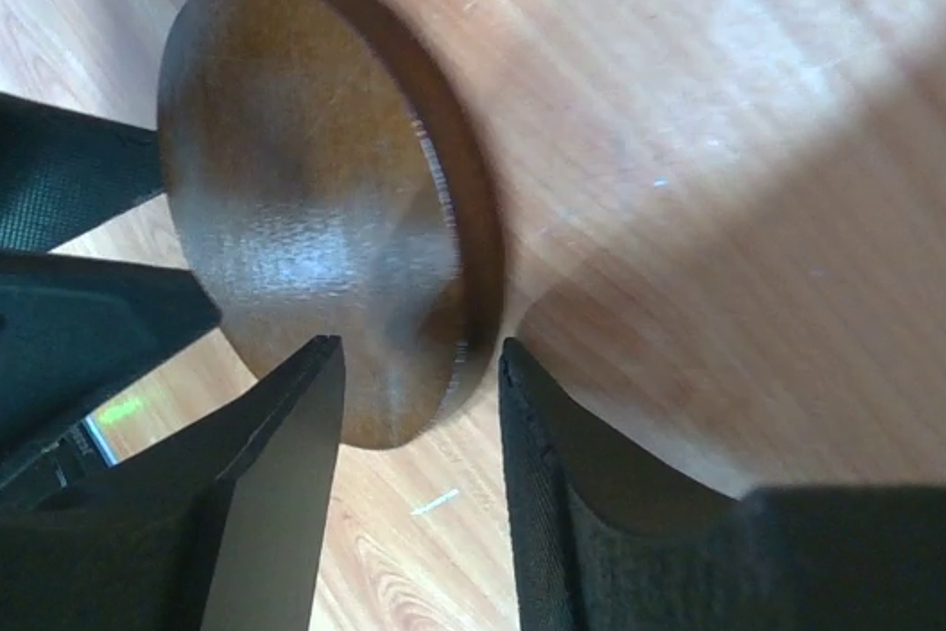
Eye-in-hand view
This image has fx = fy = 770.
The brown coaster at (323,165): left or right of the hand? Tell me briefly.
Easy: left.

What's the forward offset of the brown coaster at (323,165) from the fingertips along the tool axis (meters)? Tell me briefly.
Roughly 0.030 m ahead of the tips.

